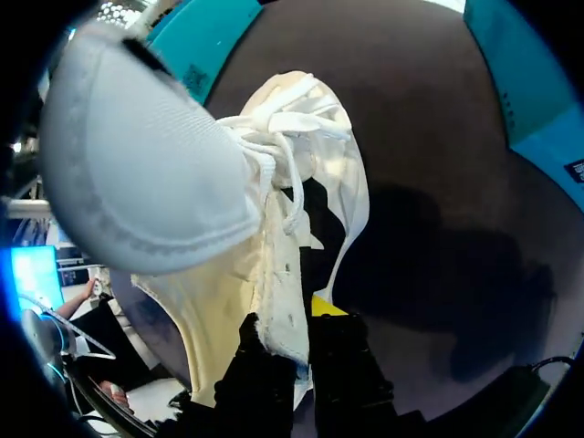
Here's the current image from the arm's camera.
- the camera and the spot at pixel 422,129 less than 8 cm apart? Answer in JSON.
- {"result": false}
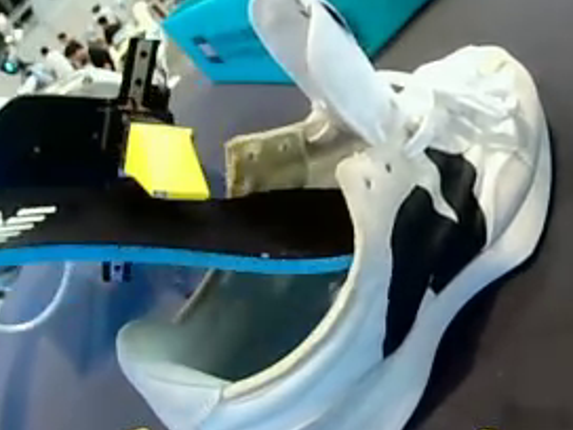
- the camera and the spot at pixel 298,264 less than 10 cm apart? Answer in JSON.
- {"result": false}
